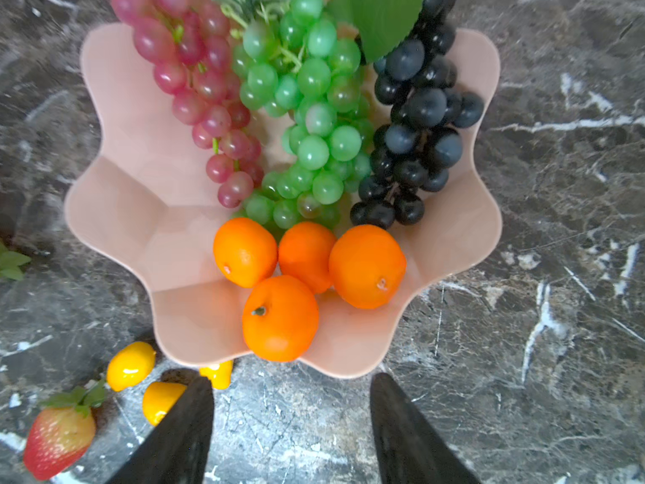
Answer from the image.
> For the tangerine seen at 367,258 to stay on its side of the gripper but get farther away, must it move left or right in the camera's view?
right
> Would a small move of the gripper to the camera's right take it farther from the tangerine seen at 367,258?
no
> If you push the pale pink fruit bowl seen at 145,212 toward the centre of the photo, on which side of it are you, right or left?
left
> If this photo were printed on thin paper and viewed from the front, which side would the pale pink fruit bowl seen at 145,212 be on, left or right?
left
